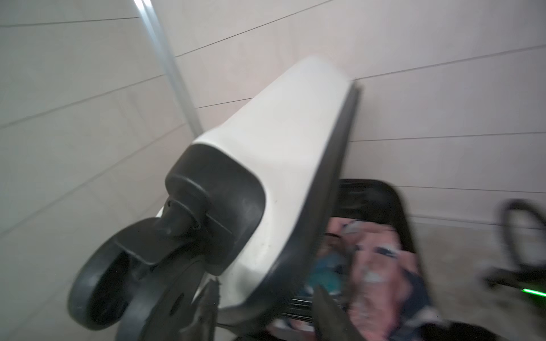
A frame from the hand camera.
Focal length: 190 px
depth reading for the surface at (469, 59)	13.0 inches
depth reading for the surface at (229, 84)	22.9 inches
depth reading for the surface at (132, 199)	20.6 inches
depth reading for the surface at (471, 202)	17.7 inches
depth reading for the surface at (450, 72)	13.7 inches
depth reading for the surface at (154, 164)	22.9 inches
the surface at (45, 123) camera range	14.7 inches
